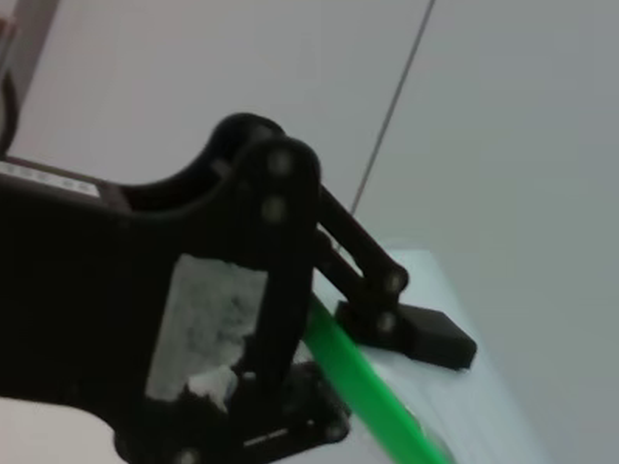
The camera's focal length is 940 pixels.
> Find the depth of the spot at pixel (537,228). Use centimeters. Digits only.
43.3
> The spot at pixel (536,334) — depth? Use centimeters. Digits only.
42.9
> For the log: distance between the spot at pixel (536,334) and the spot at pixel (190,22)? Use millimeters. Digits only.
312
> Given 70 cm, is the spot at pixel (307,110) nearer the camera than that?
yes
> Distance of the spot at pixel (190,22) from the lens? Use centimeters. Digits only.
61.0
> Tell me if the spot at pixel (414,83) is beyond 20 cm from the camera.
yes
